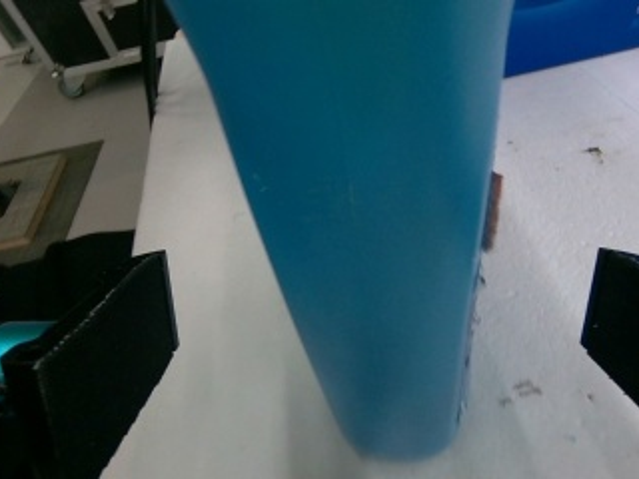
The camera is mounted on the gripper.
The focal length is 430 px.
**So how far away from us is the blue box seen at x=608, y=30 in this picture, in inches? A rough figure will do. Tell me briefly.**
The distance from the camera to the blue box seen at x=608, y=30 is 11 in.

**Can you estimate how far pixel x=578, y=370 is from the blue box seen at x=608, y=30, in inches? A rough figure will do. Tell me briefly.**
The blue box seen at x=608, y=30 and pixel x=578, y=370 sit about 9 in from each other.

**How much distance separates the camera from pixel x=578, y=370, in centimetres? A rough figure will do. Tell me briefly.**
Looking through the camera, pixel x=578, y=370 is about 16 cm away.

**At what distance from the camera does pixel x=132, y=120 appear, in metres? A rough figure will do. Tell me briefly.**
From the lens, pixel x=132, y=120 is about 1.63 m away.

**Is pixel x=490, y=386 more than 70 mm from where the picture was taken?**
Yes

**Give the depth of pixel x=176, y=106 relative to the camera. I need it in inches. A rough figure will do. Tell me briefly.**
From the viewpoint of this photo, pixel x=176, y=106 is 13 in away.

